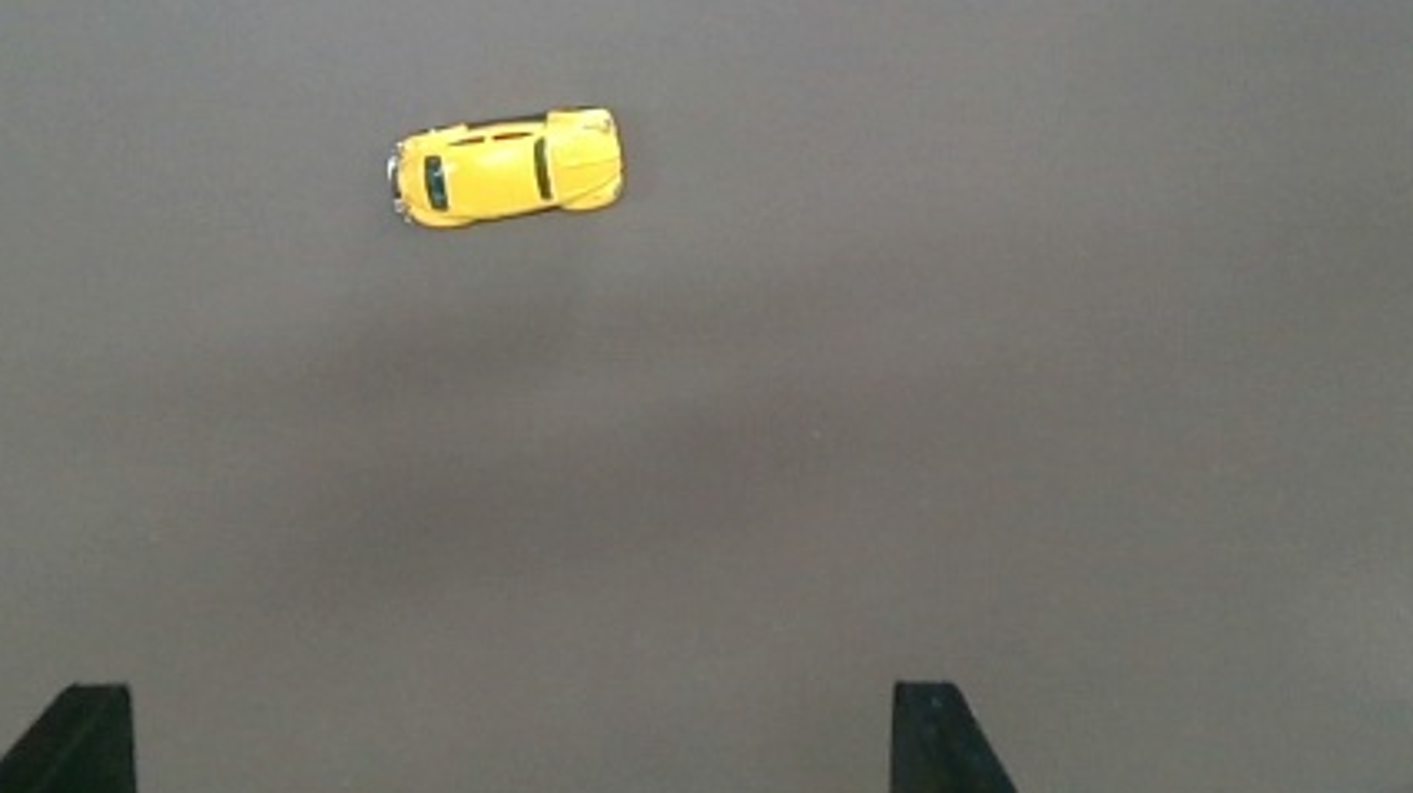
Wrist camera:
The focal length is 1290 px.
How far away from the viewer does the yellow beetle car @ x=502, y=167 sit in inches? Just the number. 23.4
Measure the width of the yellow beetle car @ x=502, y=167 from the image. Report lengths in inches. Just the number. 1.7
